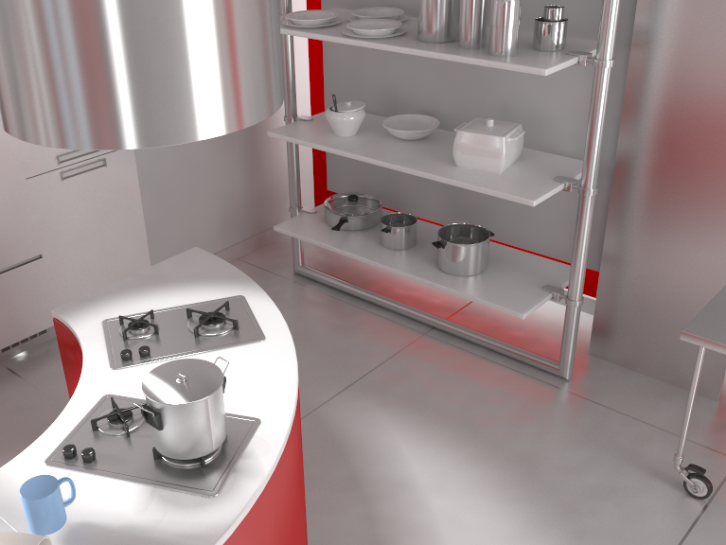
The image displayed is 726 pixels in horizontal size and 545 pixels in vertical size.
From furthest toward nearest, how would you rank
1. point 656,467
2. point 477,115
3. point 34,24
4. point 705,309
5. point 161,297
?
1. point 477,115
2. point 656,467
3. point 705,309
4. point 161,297
5. point 34,24

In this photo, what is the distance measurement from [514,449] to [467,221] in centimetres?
132

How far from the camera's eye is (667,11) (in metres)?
3.22

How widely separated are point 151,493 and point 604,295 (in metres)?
2.53

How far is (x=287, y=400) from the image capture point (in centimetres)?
221

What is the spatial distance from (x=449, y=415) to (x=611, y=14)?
1.71 meters

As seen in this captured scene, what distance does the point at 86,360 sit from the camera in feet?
7.84

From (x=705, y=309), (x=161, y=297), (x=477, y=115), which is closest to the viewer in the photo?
(x=161, y=297)

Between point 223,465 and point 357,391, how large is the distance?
5.95 ft

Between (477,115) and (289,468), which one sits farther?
(477,115)

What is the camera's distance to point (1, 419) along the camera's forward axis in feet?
11.7

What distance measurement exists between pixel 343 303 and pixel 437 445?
4.12 feet

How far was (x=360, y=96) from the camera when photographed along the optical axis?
14.5 feet

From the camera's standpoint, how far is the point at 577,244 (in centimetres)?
351

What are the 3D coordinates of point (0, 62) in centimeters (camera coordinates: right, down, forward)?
(-73, -42, 167)

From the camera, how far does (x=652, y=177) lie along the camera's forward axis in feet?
11.5

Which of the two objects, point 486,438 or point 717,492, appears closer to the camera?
point 717,492

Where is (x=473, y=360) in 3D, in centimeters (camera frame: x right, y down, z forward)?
(52, 41, 397)

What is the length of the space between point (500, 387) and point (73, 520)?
7.63 ft

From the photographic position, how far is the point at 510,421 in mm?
3552

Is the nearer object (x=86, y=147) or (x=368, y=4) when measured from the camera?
(x=86, y=147)

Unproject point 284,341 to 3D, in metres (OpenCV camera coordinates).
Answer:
(-0.23, 0.20, 2.47)

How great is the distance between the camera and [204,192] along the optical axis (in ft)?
15.2
